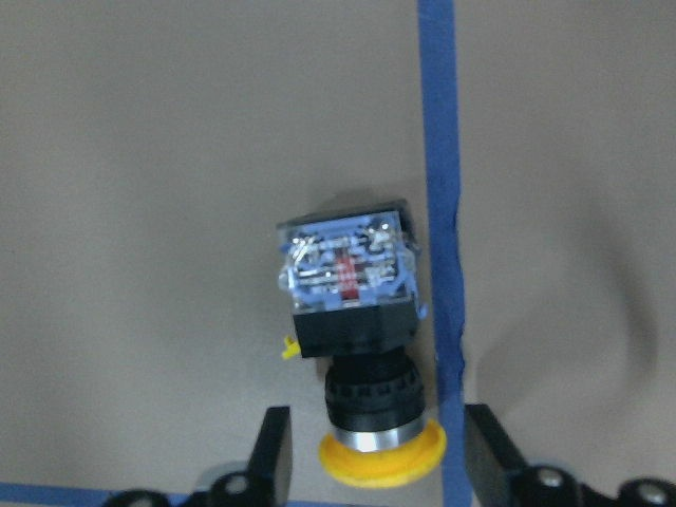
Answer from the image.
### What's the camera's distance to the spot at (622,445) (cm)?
The spot at (622,445) sits about 15.4 cm away.

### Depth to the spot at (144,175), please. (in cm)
I'd say 16.2 cm.

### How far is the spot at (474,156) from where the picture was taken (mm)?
Depth: 142 mm.

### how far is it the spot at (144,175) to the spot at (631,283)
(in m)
Looks like 0.154 m.

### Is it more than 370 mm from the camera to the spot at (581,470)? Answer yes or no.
no

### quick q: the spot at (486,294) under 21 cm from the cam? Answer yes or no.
yes

